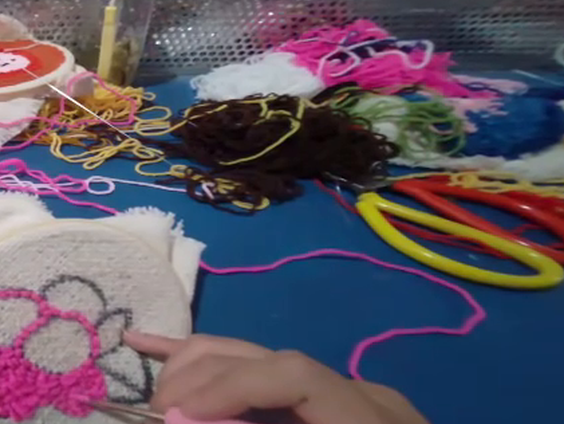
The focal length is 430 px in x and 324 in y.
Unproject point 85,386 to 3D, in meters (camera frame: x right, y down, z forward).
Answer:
(-0.067, 0.095, 0.173)

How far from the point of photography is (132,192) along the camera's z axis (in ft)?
1.128

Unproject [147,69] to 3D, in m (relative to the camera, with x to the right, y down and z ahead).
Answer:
(-0.135, -0.233, 0.550)

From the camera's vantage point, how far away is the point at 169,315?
0.688 feet

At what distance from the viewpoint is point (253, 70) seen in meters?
0.538

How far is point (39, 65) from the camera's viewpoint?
379 millimetres

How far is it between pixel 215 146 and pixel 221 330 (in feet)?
0.681

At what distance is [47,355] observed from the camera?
6.30 inches

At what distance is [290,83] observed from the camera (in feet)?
1.693

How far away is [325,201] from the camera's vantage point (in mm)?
406

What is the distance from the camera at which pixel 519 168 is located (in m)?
0.505

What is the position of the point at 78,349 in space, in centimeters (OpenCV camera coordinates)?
(-7.0, 7.7, 17.2)

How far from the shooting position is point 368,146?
415 mm

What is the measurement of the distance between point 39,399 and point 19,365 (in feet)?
0.064
